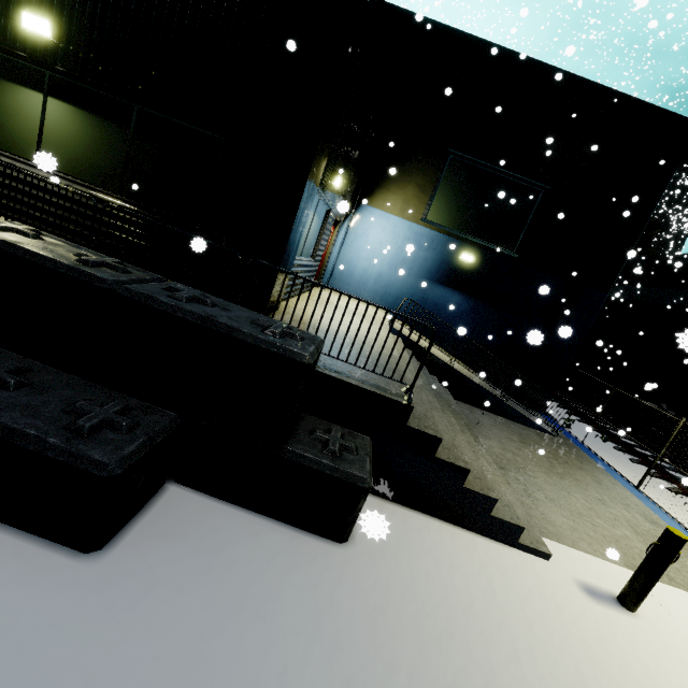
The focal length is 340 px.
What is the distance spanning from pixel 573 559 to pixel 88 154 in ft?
32.0

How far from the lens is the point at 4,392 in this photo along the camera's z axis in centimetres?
280

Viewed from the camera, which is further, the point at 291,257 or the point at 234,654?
the point at 291,257

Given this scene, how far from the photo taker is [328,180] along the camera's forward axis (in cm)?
776

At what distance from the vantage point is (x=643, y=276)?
85.8 ft

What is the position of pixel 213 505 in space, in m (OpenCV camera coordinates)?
(-1.33, 1.65, 3.50)

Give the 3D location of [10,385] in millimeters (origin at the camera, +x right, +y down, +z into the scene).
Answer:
(-2780, 345, 2865)

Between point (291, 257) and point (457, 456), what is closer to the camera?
point (457, 456)

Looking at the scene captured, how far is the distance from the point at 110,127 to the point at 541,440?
12.4 meters

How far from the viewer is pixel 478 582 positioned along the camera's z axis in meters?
3.80

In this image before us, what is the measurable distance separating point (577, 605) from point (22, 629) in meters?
5.24

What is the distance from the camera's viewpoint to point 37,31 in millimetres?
5129

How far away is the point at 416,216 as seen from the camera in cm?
1316

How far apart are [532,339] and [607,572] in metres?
4.82

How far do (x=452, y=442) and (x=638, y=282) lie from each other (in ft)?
101

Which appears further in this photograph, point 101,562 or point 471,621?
point 471,621

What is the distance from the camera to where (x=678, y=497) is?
9547mm

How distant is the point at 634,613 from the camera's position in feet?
14.0

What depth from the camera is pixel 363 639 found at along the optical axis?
2797mm

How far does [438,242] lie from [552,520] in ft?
33.3

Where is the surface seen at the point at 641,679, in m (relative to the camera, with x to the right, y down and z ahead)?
(2.91, 3.29, 3.37)

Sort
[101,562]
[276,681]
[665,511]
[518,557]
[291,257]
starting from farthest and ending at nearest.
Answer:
[665,511], [291,257], [518,557], [101,562], [276,681]

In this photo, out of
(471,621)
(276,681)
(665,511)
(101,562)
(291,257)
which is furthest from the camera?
(665,511)
